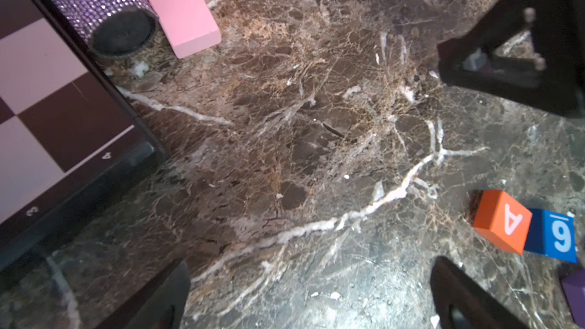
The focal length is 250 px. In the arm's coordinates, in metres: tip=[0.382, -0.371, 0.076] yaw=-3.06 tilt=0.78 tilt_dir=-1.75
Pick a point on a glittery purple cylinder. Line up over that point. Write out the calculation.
Glittery purple cylinder: at (108, 10)
Spot straight below the gripper: (286, 247)
Offset right in the image ≈ -0.094 m
Offset up in the image ≈ 0.105 m
Image right, in the arm's axes = (cos(yaw), sin(yaw)) = (cos(-3.06), sin(-3.06)) = (-0.997, -0.082)
Image up, in the arm's axes = (-sin(yaw), cos(yaw)) = (0.082, -0.997)
Move = offset right × image right + offset up × image up = -0.094 × (-0.997, -0.082) + 0.105 × (0.082, -0.997) = (0.102, -0.097) m
New position = tip + move = (0.382, -0.371) + (0.102, -0.097) = (0.484, -0.468) m
Length of the move = √(0.102² + (-0.097)²) = 0.141 m
Lined up to begin with (within 0.02 m)? 0.141 ≥ 0.02, so no
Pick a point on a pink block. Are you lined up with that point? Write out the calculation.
Pink block: at (188, 24)
Spot straight below the gripper: (286, 247)
Offset right in the image ≈ -0.064 m
Offset up in the image ≈ 0.119 m
Image right, in the arm's axes = (cos(yaw), sin(yaw)) = (cos(-3.06), sin(-3.06)) = (-0.997, -0.082)
Image up, in the arm's axes = (-sin(yaw), cos(yaw)) = (0.082, -0.997)
Move = offset right × image right + offset up × image up = -0.064 × (-0.997, -0.082) + 0.119 × (0.082, -0.997) = (0.074, -0.113) m
New position = tip + move = (0.382, -0.371) + (0.074, -0.113) = (0.456, -0.484) m
Length of the move = √(0.074² + (-0.113)²) = 0.135 m
Lined up (within 0.02 m)? 0.135 ≥ 0.02, so no
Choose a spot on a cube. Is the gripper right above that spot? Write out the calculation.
Cube: at (551, 232)
Spot straight below the gripper: (286, 247)
Offset right in the image ≈ 0.187 m
Offset up in the image ≈ 0.004 m
Image right, in the arm's axes = (cos(yaw), sin(yaw)) = (cos(-3.06), sin(-3.06)) = (-0.997, -0.082)
Image up, in the arm's axes = (-sin(yaw), cos(yaw)) = (0.082, -0.997)
Move = offset right × image right + offset up × image up = 0.187 × (-0.997, -0.082) + 0.004 × (0.082, -0.997) = (-0.186, -0.019) m
New position = tip + move = (0.382, -0.371) + (-0.186, -0.019) = (0.196, -0.390) m
Length of the move = √((-0.186)² + (-0.019)²) = 0.187 m
Lined up (within 0.02 m)? 0.187 ≥ 0.02, so no
